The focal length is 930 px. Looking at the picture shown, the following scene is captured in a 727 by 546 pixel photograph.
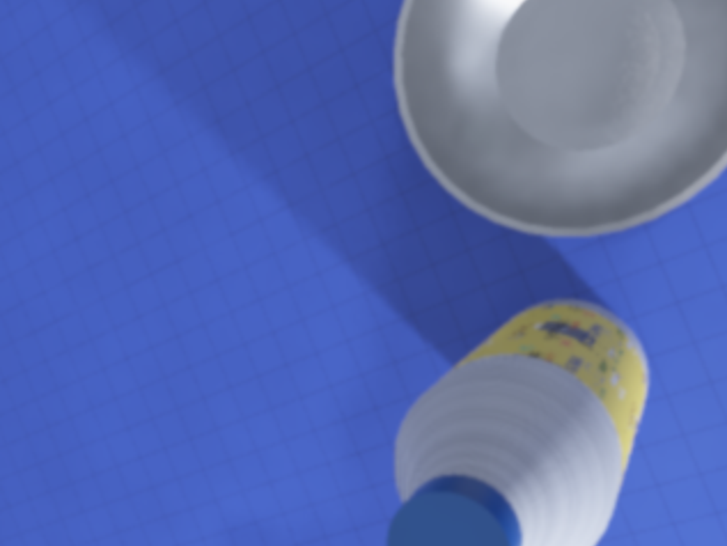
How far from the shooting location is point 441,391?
0.270 m

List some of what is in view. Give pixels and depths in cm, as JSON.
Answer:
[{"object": "bowl", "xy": [590, 42], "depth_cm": 37.6}, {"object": "bottle", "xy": [517, 455], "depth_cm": 24.1}]

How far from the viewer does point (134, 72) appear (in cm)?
45.0

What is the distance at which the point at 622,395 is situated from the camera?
308mm

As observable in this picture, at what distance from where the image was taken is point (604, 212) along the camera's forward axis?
0.354 meters

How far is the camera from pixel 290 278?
43.5 centimetres

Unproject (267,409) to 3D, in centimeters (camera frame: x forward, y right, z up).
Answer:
(44.7, -4.7, -6.7)

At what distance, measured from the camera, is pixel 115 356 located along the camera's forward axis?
474 millimetres

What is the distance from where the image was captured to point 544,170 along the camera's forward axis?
1.243 feet

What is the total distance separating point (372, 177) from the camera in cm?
41.5
